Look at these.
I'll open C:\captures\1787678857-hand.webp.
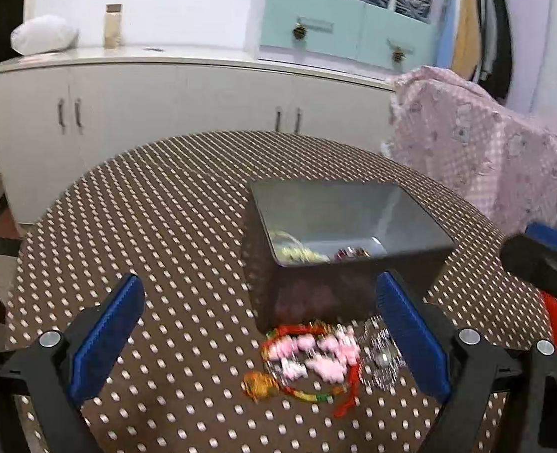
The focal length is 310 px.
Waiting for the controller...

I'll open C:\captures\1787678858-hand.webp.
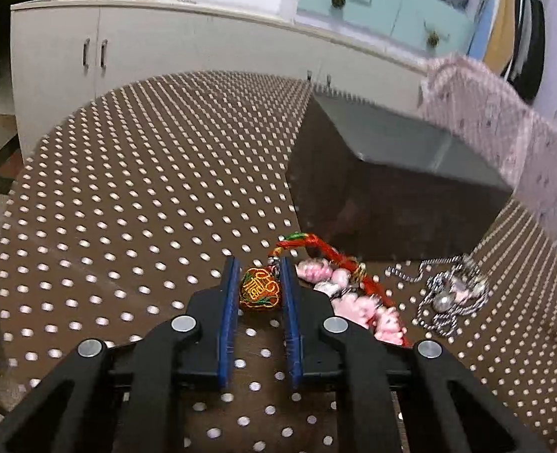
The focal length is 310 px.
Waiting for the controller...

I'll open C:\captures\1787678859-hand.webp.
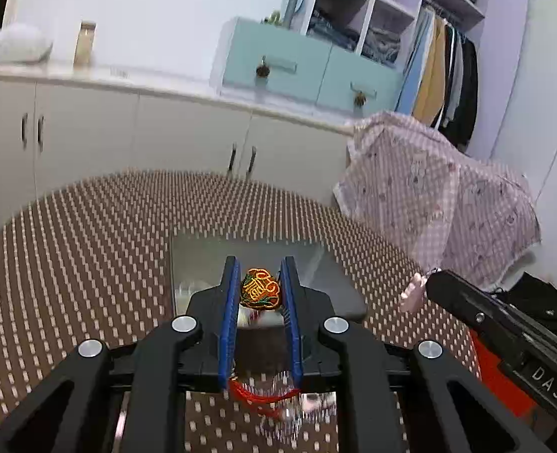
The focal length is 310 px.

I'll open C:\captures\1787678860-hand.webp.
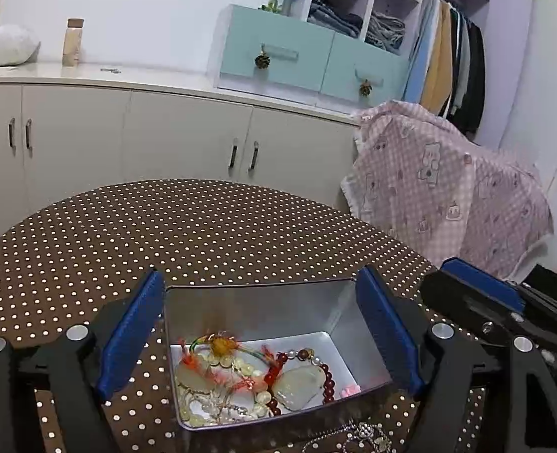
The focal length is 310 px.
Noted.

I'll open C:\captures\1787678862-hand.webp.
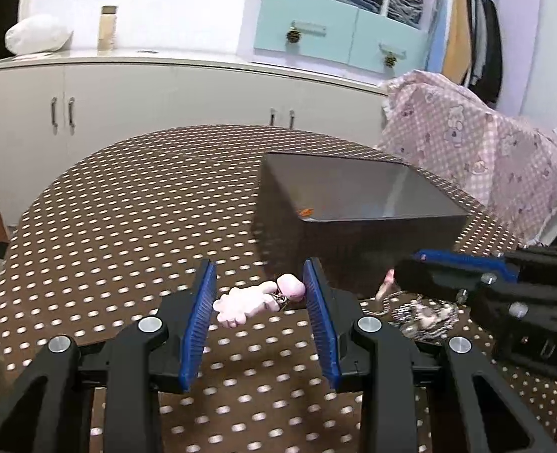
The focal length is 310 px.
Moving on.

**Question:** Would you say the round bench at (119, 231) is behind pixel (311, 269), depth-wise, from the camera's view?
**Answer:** Yes.

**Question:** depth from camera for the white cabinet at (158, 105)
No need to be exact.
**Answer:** Its depth is about 34 inches.

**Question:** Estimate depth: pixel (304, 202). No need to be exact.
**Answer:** Approximately 7 inches.

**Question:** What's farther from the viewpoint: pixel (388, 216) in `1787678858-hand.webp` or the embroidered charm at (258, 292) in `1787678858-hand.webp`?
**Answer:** Pixel (388, 216) in `1787678858-hand.webp`.

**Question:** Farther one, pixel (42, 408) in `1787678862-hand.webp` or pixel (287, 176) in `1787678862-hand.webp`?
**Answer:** pixel (287, 176) in `1787678862-hand.webp`

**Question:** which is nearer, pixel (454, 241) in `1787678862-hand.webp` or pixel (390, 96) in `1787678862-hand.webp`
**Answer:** Pixel (454, 241) in `1787678862-hand.webp`, it seems.

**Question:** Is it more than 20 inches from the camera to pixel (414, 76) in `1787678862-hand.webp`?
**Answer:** Yes.

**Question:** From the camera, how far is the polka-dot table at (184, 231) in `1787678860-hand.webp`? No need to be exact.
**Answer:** The depth is 13 inches.

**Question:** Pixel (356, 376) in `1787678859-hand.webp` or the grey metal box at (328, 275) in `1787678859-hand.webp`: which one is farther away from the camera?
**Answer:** The grey metal box at (328, 275) in `1787678859-hand.webp` is the more distant one.

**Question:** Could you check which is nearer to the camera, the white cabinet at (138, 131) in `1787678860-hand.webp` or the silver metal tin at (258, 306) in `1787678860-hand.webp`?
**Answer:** Going with the silver metal tin.

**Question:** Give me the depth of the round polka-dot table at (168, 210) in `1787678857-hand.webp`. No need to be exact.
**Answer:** The round polka-dot table at (168, 210) in `1787678857-hand.webp` sits about 11 inches away.

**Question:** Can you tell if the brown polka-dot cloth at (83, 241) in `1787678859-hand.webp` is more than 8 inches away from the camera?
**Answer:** Yes.

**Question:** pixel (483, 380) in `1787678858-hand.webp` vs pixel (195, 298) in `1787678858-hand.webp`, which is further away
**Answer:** pixel (483, 380) in `1787678858-hand.webp`

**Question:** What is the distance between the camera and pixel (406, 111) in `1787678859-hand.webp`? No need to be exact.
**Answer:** Around 45 inches.

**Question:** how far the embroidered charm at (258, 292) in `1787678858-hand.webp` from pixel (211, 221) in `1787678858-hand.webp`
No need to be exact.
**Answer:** About 3 inches, straight-line.

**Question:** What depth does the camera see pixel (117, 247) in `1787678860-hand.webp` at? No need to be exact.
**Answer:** I'd estimate 11 inches.

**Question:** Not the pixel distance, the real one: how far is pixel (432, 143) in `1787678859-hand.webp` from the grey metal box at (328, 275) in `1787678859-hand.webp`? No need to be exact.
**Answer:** They're about 37 inches apart.

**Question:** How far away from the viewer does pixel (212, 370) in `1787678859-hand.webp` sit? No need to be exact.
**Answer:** The camera is 3 inches from pixel (212, 370) in `1787678859-hand.webp`.

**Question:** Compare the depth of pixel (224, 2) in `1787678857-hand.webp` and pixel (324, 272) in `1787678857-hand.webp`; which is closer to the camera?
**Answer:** The closer one is pixel (324, 272) in `1787678857-hand.webp`.

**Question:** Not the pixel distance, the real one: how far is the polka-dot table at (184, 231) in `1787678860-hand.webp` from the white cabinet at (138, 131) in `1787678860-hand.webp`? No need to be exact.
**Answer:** Around 25 inches.

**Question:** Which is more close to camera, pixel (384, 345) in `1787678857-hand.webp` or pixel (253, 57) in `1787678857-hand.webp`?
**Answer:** Pixel (384, 345) in `1787678857-hand.webp` is closer.

